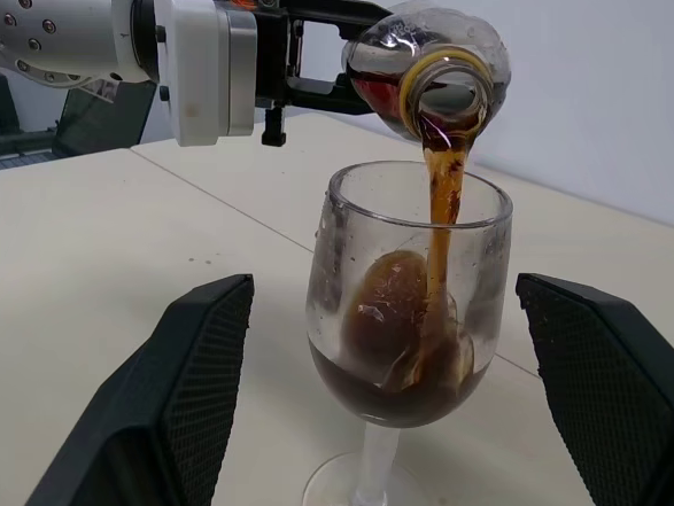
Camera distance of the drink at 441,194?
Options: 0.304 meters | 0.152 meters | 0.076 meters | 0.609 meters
0.152 meters
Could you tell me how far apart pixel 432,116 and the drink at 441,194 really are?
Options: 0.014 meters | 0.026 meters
0.026 meters
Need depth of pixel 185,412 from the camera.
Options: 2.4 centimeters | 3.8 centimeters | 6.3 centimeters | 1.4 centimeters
6.3 centimeters
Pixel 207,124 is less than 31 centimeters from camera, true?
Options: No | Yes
Yes
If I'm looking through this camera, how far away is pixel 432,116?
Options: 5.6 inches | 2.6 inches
5.6 inches
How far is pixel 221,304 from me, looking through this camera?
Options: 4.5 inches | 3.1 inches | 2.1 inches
3.1 inches
